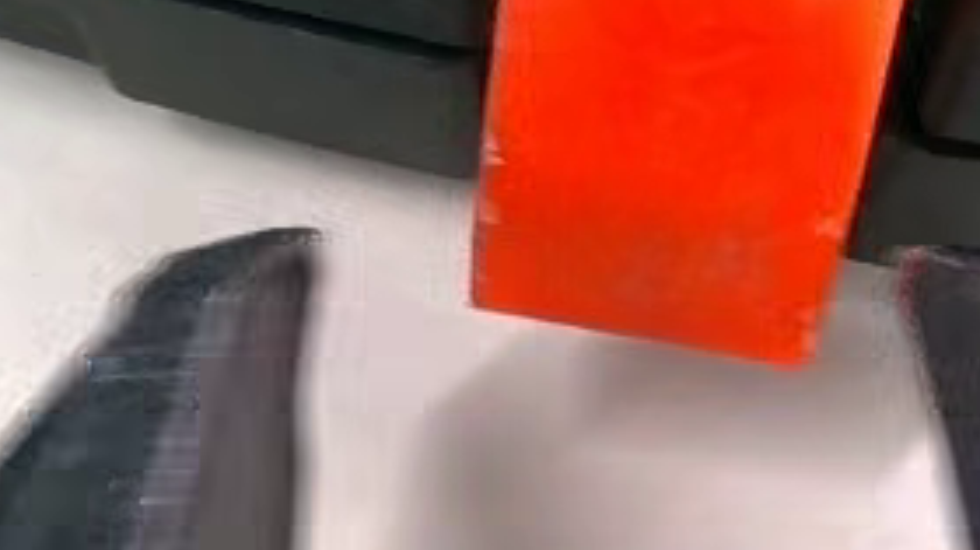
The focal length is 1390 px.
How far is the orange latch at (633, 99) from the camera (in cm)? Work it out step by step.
Physical size ≈ 2.7 cm
Opposite edges: (493, 77), (870, 136)
Size in the image = √((870 − 493)² + (136 − 77)²) = 382 px
Distance from the camera = focal length × physical size ÷ size in the image = 1390 × 2.7 ÷ 382 = 9.8 cm
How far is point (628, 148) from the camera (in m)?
0.101
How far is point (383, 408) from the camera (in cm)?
12.8
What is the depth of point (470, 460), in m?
0.126
